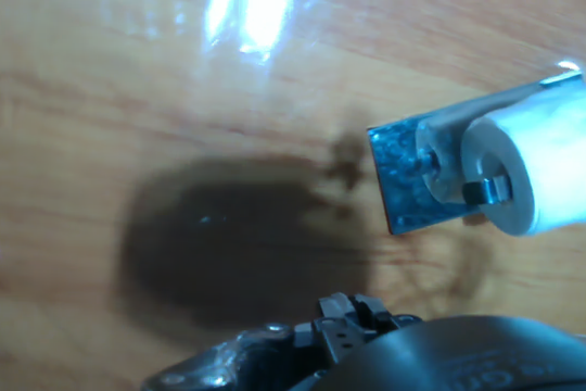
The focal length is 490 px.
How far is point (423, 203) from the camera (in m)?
0.423
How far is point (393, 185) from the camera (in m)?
0.418
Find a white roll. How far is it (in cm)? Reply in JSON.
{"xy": [535, 141], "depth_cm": 31.7}
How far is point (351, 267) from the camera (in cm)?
44.0
